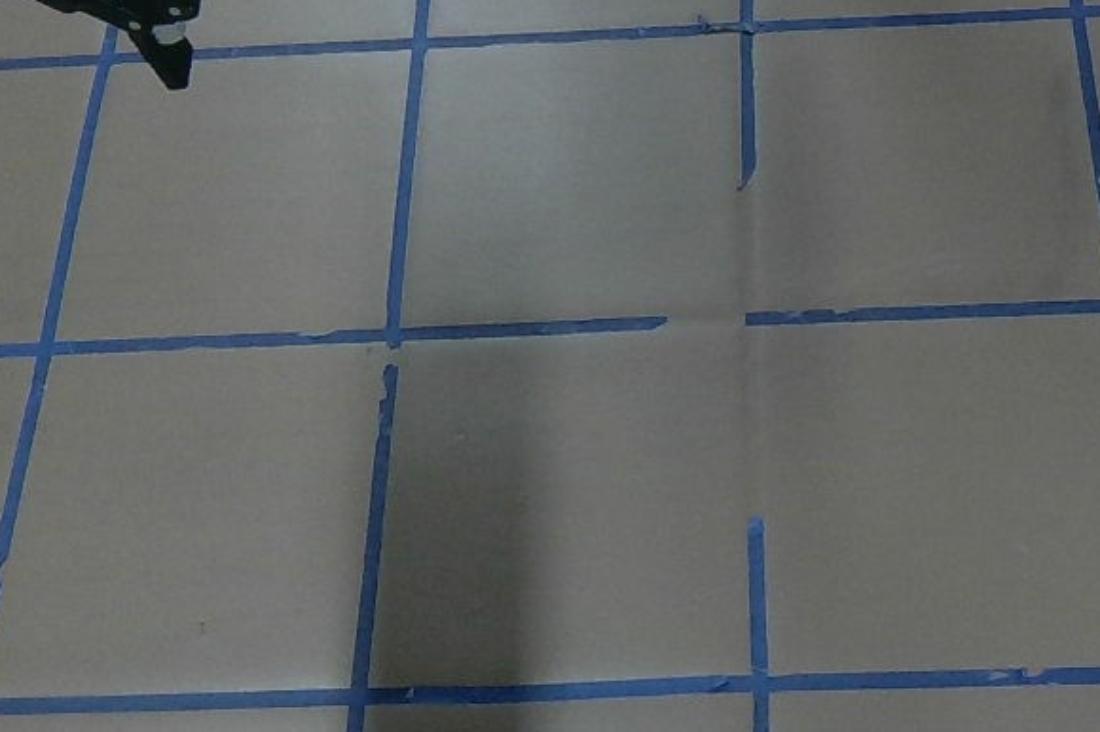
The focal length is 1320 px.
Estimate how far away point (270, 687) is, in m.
0.799
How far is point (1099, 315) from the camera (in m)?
0.869
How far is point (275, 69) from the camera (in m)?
0.990
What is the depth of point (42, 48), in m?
1.013
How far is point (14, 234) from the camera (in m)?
0.944
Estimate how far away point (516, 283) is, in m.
0.903
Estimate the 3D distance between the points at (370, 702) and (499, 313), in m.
0.263
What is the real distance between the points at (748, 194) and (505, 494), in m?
0.265
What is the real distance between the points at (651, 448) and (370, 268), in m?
0.239
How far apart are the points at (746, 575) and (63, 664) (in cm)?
41.9
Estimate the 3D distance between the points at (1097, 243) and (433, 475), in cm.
46.6
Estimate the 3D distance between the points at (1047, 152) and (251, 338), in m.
0.563
